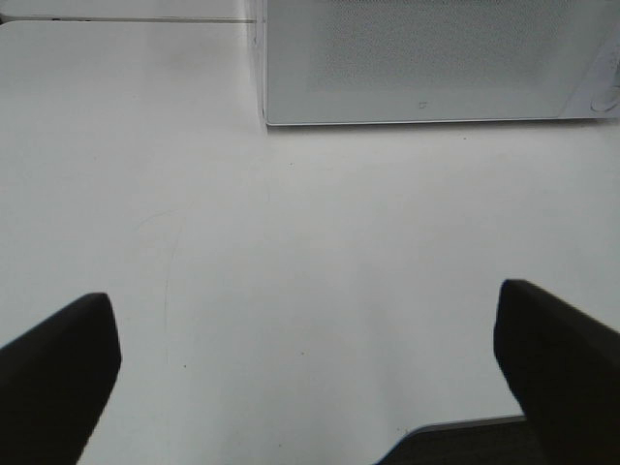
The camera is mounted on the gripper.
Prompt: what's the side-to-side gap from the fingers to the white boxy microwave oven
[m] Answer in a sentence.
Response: Compared with the fingertips, the white boxy microwave oven sits off to the side by 0.040 m right.

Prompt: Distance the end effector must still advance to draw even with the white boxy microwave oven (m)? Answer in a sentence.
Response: The gripper's remaining advance to be level with the white boxy microwave oven is 0.391 m.

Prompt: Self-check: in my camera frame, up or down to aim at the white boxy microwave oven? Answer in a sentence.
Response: Seen from the hand camera, aiming at the white boxy microwave oven calls for a shift up.

